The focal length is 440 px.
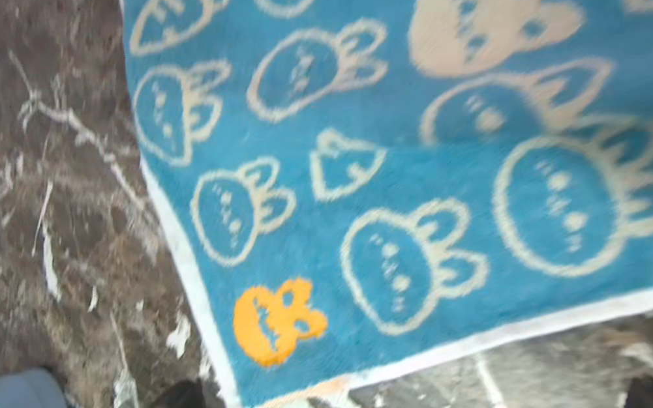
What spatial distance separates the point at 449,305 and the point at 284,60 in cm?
13.2

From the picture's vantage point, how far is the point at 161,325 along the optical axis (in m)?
0.294

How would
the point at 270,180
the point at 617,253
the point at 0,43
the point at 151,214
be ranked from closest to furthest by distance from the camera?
the point at 617,253
the point at 270,180
the point at 151,214
the point at 0,43

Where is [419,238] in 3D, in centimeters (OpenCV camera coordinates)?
(4.1, 1.4, 18.8)

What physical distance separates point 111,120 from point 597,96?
28.3 centimetres

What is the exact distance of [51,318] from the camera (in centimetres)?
36.0

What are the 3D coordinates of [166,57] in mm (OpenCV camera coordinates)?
(-88, -79, 264)

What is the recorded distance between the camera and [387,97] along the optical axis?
173mm

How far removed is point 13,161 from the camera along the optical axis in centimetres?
37.1

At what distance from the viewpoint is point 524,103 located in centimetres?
13.0

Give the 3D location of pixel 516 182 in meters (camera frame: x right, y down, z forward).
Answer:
(0.074, -0.008, 0.161)

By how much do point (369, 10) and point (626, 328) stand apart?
6.26 inches

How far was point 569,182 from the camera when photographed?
0.150 m

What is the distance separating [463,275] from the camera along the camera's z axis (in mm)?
178

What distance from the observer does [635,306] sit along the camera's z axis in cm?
14.0

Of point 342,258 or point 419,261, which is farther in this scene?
point 342,258

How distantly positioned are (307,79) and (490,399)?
153mm

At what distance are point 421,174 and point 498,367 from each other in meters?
0.080

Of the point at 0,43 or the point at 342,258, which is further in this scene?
the point at 0,43

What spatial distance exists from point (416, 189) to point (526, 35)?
0.242ft

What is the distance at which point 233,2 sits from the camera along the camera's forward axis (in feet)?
0.771

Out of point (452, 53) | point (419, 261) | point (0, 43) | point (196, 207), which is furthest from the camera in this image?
point (0, 43)

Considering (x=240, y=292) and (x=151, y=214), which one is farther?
(x=151, y=214)
